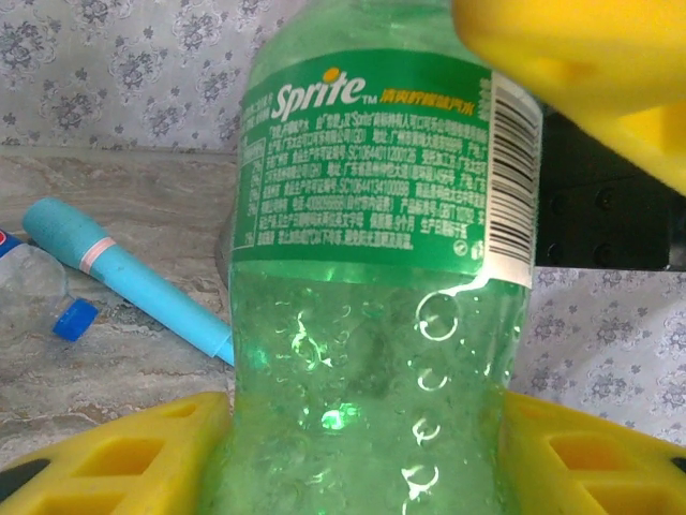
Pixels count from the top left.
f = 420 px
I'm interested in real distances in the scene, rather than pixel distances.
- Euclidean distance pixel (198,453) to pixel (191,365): 13 inches
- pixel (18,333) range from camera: 12 inches
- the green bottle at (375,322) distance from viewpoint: 2 inches
